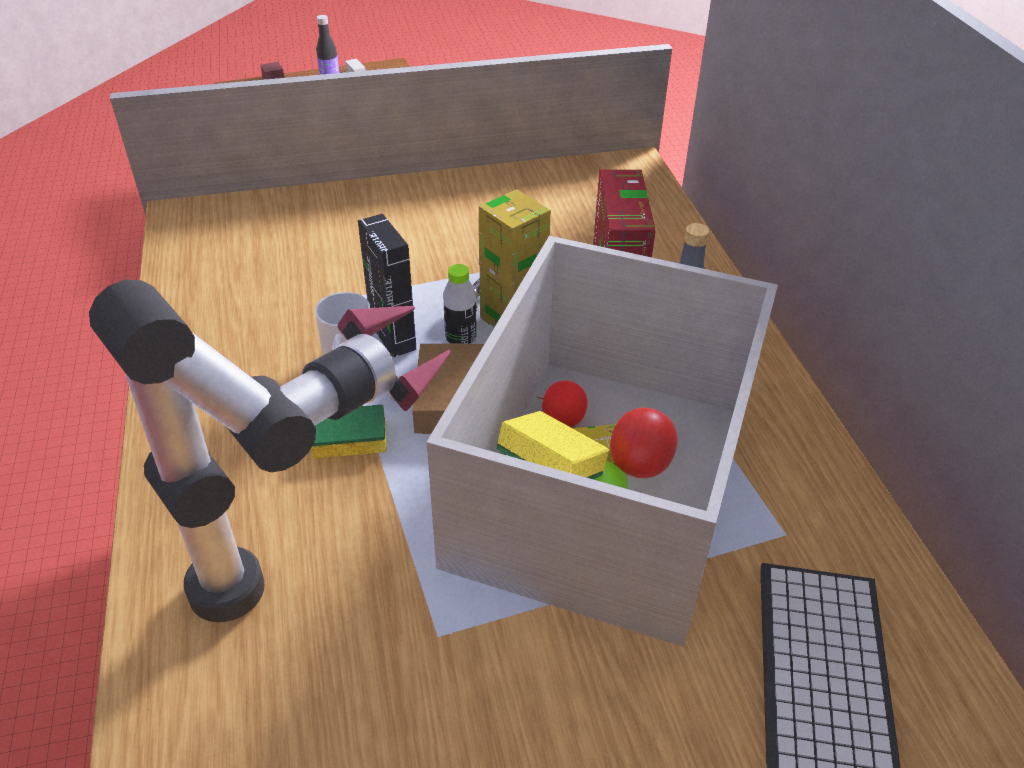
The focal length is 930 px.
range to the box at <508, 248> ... 1.30 meters.
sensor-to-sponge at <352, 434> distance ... 1.22 meters.
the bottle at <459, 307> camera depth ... 1.33 meters.
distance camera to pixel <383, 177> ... 1.75 meters.
